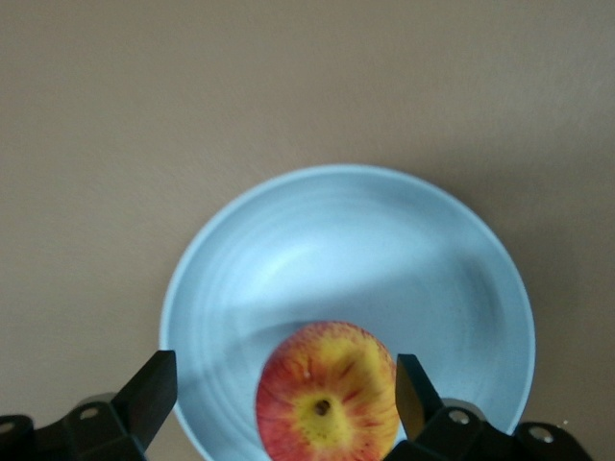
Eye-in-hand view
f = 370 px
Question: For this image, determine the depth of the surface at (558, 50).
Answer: 202mm

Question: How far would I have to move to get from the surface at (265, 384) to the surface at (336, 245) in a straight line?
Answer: 85mm

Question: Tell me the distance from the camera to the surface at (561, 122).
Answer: 206mm

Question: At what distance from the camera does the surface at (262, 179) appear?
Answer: 218mm

